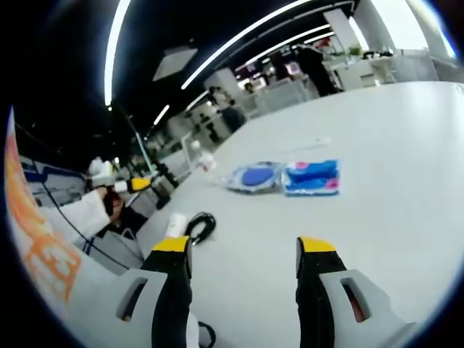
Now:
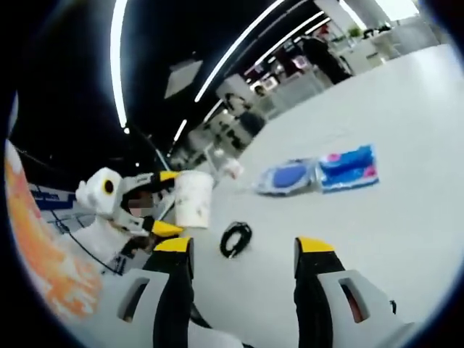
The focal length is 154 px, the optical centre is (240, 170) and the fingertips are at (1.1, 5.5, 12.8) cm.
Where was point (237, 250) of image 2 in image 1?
[200, 238]
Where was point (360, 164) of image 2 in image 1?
[324, 176]
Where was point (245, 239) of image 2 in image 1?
[209, 229]
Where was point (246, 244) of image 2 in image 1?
[209, 234]
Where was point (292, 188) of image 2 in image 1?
[258, 188]
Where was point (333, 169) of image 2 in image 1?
[299, 176]
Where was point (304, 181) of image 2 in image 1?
[269, 183]
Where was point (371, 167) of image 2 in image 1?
[334, 179]
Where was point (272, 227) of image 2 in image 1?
[235, 221]
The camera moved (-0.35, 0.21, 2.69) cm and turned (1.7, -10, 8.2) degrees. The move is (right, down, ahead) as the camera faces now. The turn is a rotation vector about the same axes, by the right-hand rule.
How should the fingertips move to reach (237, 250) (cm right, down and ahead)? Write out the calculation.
Same point in image 1: (200, 238)
Lens distortion: small
Without the rotation = (200, 238) rotated by (-1.7, 10, -8.2) degrees = (237, 245)
Disparity in y = 245 − 250 = -5 px, too small to triangulate
Depth ≈ 32.1 cm
Right of the camera ≈ -0.7 cm
Down from the camera ≈ 18.6 cm
Offset = (right, down, depth) − fingertips = (-0.7, 18.6, 32.1) − (1.1, 5.5, 12.8) = (-1.8, 13.1, 19.3) cm
If I closed now, would that point be between the fingertips? no
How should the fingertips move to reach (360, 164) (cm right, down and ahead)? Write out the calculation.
Same point in image 1: (324, 176)
Lens distortion: too large to triangulate
Depth ≈ 23.0 cm
Right of the camera ≈ 23.2 cm
Down from the camera ≈ -1.0 cm
Offset = (right, down, depth) − fingertips = (23.2, -1.0, 23.0) − (1.1, 5.5, 12.8) = (22.1, -6.5, 10.2) cm
If I closed now, would that point be between the fingertips? no
